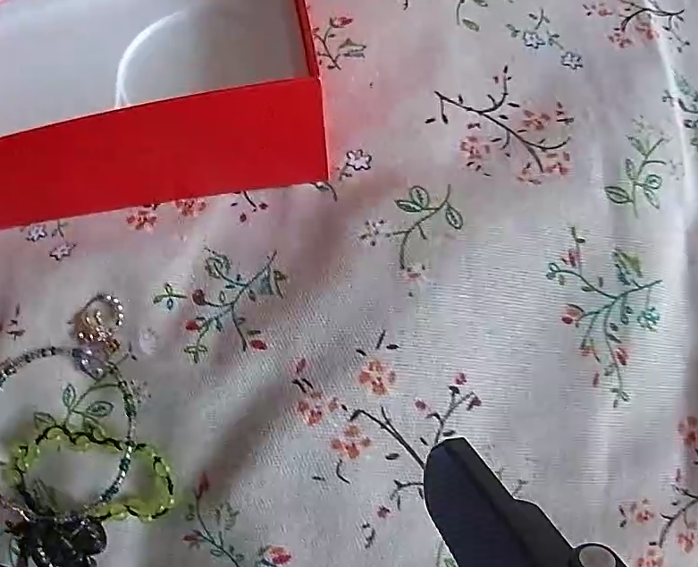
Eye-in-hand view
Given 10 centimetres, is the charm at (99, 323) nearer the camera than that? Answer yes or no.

No

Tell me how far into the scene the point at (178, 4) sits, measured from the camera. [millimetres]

It's roughly 174 millimetres from the lens.

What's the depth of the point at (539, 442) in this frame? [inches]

6.3 inches, roughly.

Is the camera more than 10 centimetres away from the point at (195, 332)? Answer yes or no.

Yes

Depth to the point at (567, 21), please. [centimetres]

Approximately 20.7 centimetres.

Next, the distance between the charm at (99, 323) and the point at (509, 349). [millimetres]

The distance is about 135 millimetres.

